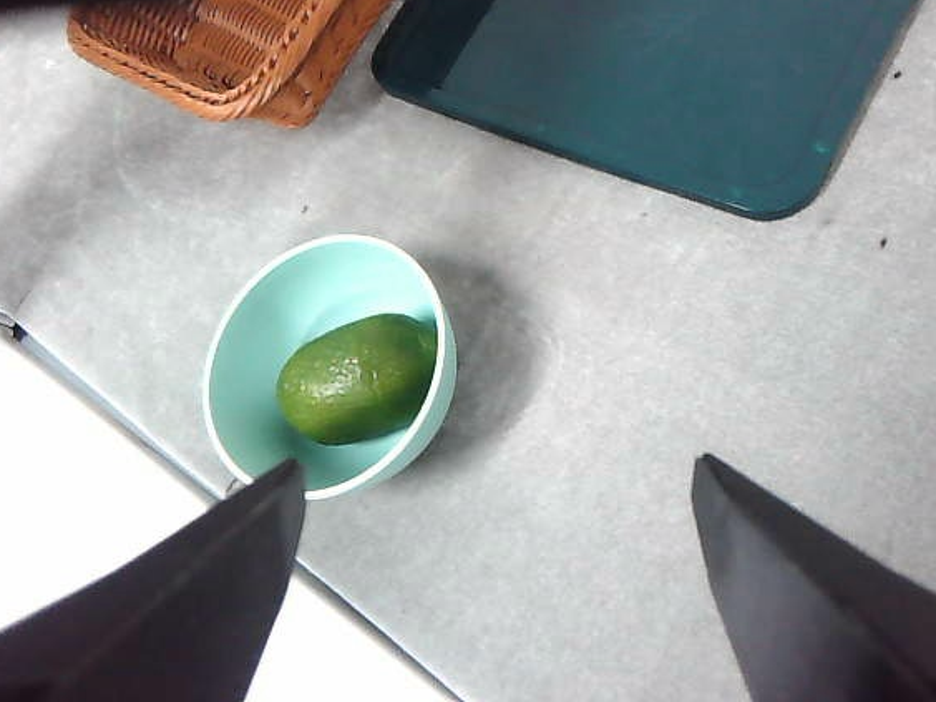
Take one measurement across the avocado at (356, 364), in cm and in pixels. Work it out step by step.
Real size ≈ 5.2 cm
Opposite edges: (344, 325), (378, 437)
Size in pixels = sqrt((378 - 344)^2 + (437 - 325)^2) = 117 px
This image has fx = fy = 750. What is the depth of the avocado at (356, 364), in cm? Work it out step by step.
Depth = focal length * real size / size in pixels = 750 * 5.2 / 117 = 33.3 cm
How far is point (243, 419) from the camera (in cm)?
34.7
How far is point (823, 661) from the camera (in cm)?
8.2
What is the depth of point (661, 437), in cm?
32.1
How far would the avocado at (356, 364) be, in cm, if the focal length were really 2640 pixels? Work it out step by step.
Depth = focal length * real size / size in pixels = 2640 * 5.2 / 117 = 117.3 cm
